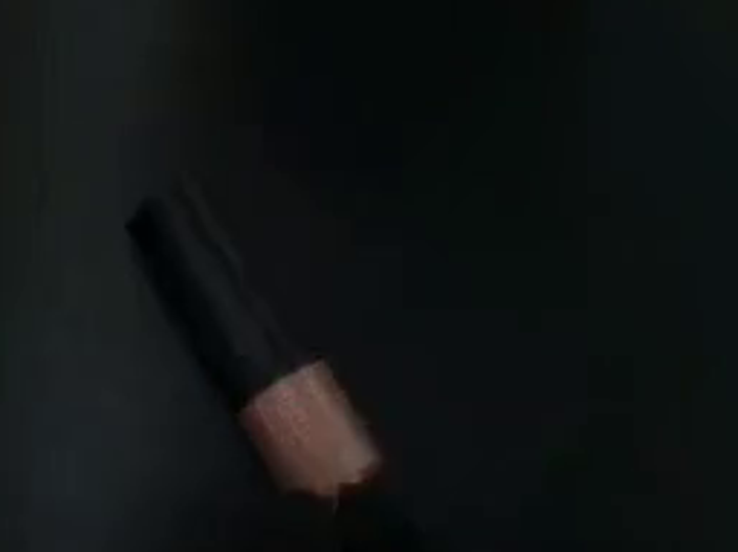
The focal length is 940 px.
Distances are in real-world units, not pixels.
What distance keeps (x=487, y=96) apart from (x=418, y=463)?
0.198 feet

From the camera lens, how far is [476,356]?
143 millimetres

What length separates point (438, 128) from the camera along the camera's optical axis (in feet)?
0.508

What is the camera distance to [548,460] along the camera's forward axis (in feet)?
0.459

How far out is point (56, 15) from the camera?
152mm

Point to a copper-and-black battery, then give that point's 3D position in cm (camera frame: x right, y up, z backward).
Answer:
[247, 365], at (-1.8, -1.3, -13.4)

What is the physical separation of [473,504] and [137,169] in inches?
2.82

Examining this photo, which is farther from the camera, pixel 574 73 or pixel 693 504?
pixel 574 73

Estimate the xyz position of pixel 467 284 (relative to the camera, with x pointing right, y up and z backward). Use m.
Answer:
(0.014, -0.002, -0.147)

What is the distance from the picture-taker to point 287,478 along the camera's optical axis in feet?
0.425

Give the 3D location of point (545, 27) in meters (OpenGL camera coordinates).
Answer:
(0.028, 0.040, -0.164)

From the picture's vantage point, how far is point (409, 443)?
13.8 centimetres

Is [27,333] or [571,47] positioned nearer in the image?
[27,333]

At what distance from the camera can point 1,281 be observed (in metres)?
0.136

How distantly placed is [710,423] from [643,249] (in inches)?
1.10

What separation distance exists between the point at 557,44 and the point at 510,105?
14mm

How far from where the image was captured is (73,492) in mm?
128
